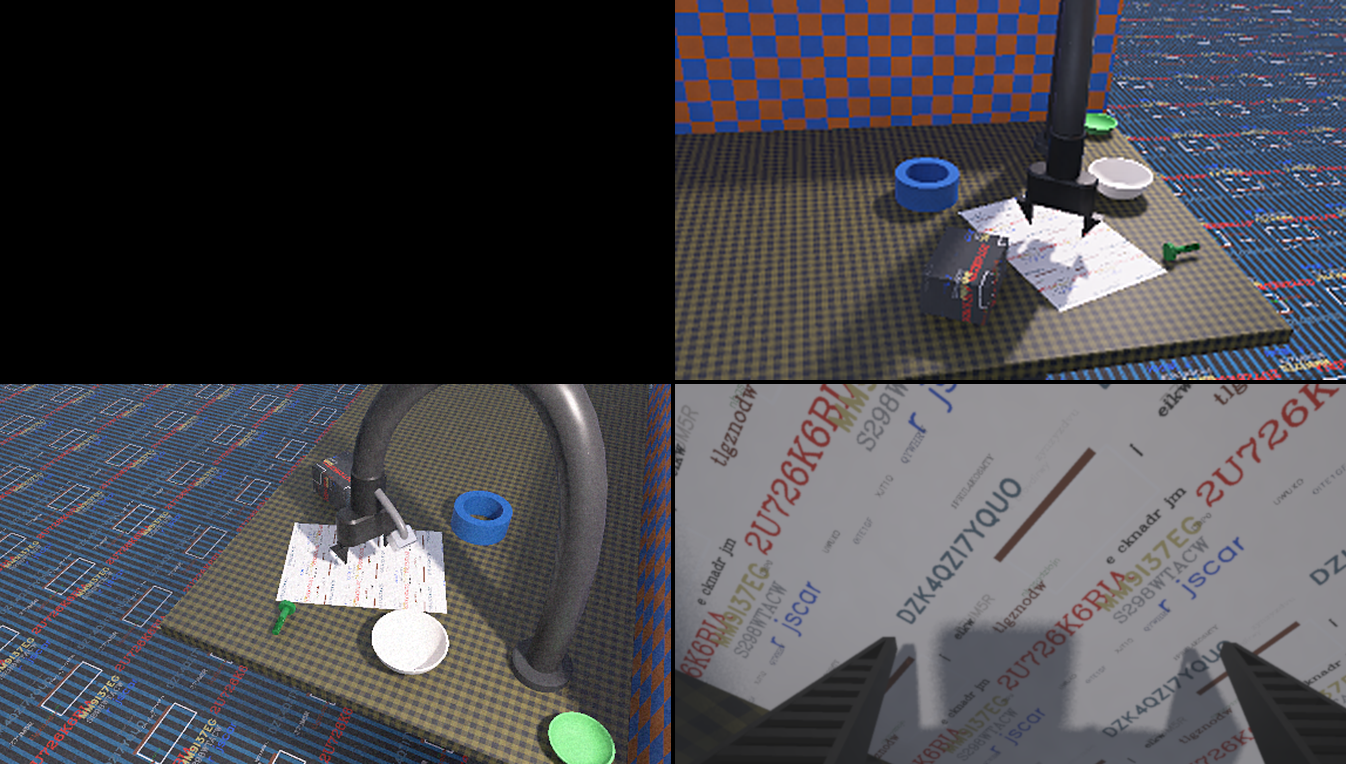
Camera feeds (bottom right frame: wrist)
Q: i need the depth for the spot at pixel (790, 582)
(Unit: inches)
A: 5.1 in
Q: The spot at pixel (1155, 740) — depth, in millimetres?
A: 162 mm
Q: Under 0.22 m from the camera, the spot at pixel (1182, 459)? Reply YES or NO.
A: YES
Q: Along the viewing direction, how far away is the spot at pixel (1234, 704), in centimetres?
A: 15.1 cm
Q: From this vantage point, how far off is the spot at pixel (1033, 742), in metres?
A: 0.165 m
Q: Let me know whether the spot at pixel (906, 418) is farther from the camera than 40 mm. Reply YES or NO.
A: YES
